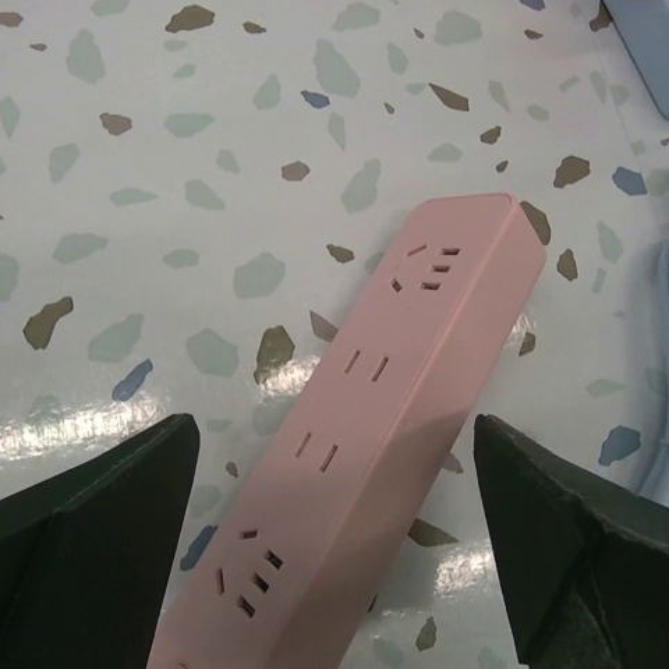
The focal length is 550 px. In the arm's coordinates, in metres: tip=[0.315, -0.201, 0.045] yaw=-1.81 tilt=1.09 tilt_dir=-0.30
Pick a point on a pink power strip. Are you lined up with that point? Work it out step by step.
Pink power strip: at (279, 591)
Where the gripper would land if lowered vertically: (334, 428)
Error right in the image: about -0.014 m
Error up in the image: about -0.040 m
Image right, in the arm's axes = (cos(yaw), sin(yaw)) = (cos(-1.81), sin(-1.81)) = (-0.237, -0.972)
Image up, in the arm's axes = (-sin(yaw), cos(yaw)) = (0.972, -0.237)
Move = error right * image right + error up * image up = -0.014 * (-0.237, -0.972) + (-0.040) * (0.972, -0.237) = (-0.036, 0.023) m
Goal = tip + move = (0.315, -0.201) + (-0.036, 0.023) = (0.279, -0.178) m
Distance to move = sqrt((-0.036)^2 + 0.023^2) = 0.043 m
Lined up (within 0.02 m)? 0.043 >= 0.02, so no
